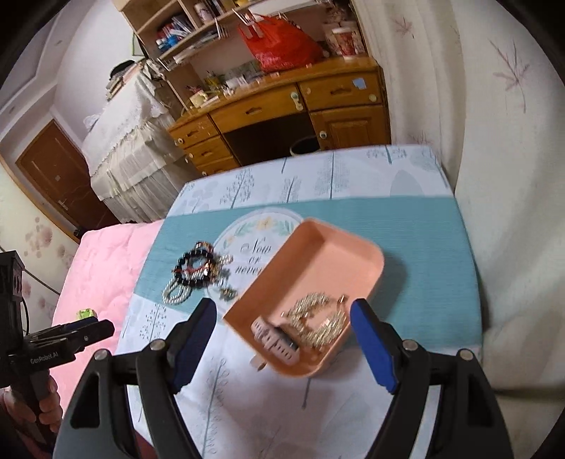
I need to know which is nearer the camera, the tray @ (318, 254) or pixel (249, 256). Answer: The tray @ (318, 254).
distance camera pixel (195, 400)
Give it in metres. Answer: 0.242 m.
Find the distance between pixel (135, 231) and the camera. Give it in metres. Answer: 0.870 m or so.
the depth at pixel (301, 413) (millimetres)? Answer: About 195 mm.
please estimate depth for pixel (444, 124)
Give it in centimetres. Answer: That's 28.8 cm.
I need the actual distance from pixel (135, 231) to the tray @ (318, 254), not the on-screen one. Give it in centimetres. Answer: I get 95.3 cm.
